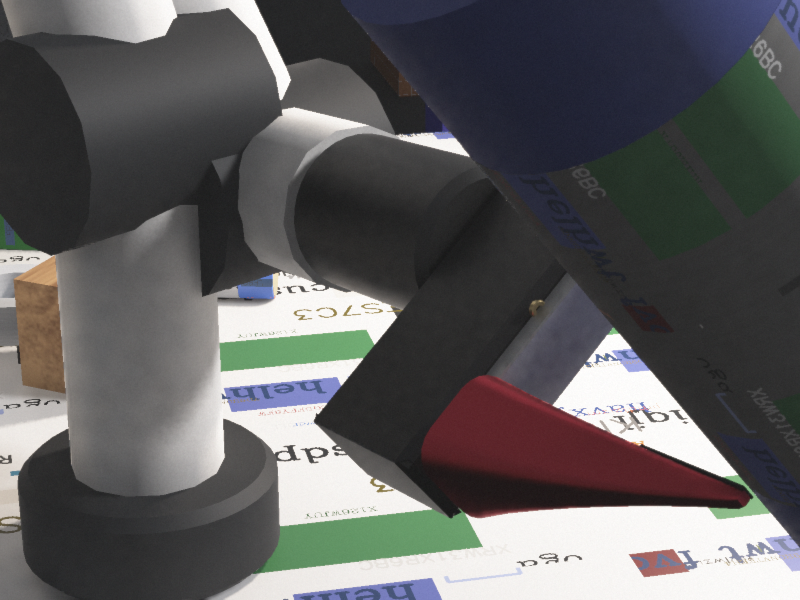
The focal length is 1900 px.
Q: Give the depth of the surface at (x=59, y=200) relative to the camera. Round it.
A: around 60 centimetres
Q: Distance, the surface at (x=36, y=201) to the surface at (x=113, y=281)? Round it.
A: around 4 centimetres
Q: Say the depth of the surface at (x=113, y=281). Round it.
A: around 62 centimetres
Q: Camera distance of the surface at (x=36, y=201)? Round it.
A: around 61 centimetres
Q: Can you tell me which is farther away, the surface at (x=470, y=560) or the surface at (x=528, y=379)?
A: the surface at (x=470, y=560)
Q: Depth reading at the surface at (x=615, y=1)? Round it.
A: around 32 centimetres
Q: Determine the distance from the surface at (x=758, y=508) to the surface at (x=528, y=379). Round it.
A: around 25 centimetres
